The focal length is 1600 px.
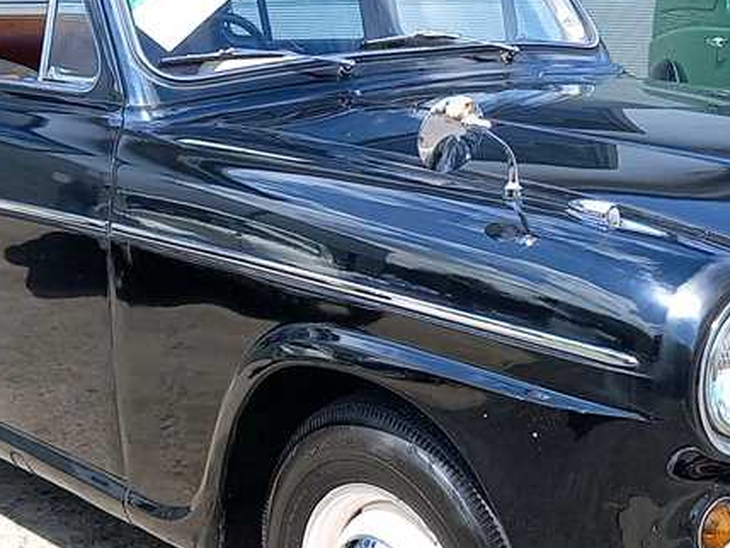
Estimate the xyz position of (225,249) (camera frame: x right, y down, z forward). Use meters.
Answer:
(-0.27, -0.05, 3.05)

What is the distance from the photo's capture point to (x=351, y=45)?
12.3 feet

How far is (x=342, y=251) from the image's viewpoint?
2.83 metres

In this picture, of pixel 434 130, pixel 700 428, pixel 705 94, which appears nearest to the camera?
pixel 700 428

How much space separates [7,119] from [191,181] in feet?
2.37

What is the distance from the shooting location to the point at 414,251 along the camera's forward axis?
2720mm

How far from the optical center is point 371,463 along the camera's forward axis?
9.10 feet

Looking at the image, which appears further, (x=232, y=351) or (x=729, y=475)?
(x=232, y=351)

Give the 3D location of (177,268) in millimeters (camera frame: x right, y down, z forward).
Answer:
(-371, -12, 3165)

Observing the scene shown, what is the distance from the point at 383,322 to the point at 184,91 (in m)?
0.95

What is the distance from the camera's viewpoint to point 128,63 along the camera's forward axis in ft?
11.4

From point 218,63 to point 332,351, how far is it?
98 cm

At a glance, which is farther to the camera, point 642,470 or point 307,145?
point 307,145

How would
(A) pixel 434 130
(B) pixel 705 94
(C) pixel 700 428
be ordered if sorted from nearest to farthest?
(C) pixel 700 428, (A) pixel 434 130, (B) pixel 705 94

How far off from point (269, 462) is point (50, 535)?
4.50ft

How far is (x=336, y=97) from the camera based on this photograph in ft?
11.6

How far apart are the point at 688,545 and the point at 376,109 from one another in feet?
4.35

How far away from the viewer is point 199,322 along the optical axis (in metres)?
3.12

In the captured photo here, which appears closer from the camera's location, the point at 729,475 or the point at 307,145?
the point at 729,475

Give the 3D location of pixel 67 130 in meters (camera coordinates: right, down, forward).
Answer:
(-0.65, -0.31, 3.51)

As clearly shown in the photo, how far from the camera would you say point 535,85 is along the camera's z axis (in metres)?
3.86

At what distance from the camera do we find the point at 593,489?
8.15ft

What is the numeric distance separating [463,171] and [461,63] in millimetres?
1007
